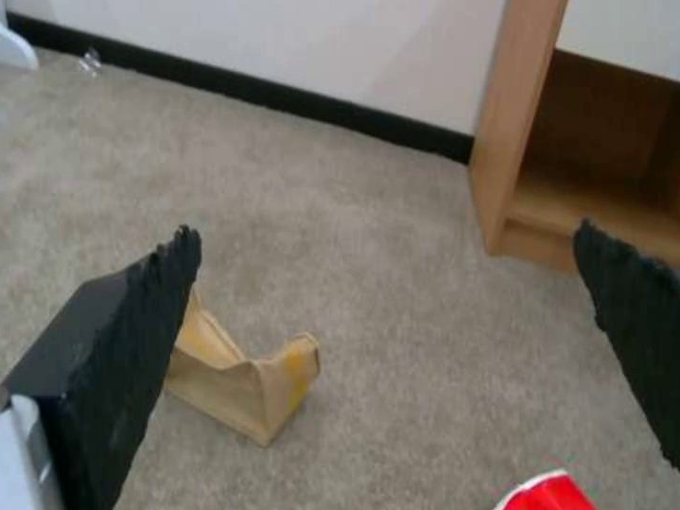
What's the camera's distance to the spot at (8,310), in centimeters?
Around 54.1 centimeters
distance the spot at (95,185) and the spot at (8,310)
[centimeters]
Around 24.9 centimeters
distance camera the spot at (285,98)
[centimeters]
Around 108.5 centimeters
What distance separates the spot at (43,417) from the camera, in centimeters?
Around 6.9 centimeters
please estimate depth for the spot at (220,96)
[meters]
Around 1.102 meters
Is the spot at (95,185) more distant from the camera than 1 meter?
No
